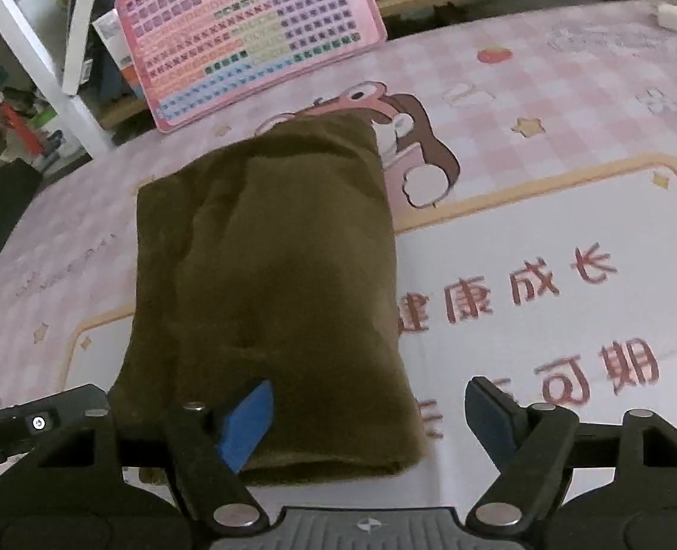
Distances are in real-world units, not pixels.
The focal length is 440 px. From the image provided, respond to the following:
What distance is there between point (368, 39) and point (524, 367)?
42.3 centimetres

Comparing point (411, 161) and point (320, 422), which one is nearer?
point (320, 422)

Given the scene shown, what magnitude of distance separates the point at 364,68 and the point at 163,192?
27.5 cm

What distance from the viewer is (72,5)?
43.2cm

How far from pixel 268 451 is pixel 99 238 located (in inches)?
14.46

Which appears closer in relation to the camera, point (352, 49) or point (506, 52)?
point (506, 52)

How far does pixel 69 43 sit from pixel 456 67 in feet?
1.628

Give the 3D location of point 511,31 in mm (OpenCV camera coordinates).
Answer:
(185, -269, 411)

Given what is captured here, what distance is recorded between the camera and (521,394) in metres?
0.192

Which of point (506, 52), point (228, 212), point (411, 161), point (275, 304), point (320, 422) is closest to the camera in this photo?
point (320, 422)

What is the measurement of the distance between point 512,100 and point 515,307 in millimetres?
202

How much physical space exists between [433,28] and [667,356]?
481mm

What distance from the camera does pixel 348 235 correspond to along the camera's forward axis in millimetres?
214

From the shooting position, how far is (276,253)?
21.6cm

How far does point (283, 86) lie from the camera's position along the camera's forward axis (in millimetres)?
490

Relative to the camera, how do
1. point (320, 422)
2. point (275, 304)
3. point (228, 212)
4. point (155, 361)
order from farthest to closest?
1. point (228, 212)
2. point (155, 361)
3. point (275, 304)
4. point (320, 422)

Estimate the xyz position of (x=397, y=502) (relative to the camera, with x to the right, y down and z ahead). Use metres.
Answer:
(0.025, 0.103, 0.182)

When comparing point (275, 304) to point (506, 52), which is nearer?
point (275, 304)

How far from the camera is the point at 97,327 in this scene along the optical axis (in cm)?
34.1

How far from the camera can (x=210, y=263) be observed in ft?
0.770

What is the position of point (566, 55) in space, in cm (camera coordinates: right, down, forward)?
(21.5, -21.3, 34.9)

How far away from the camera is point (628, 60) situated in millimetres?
317

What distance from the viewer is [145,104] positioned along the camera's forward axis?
565 millimetres
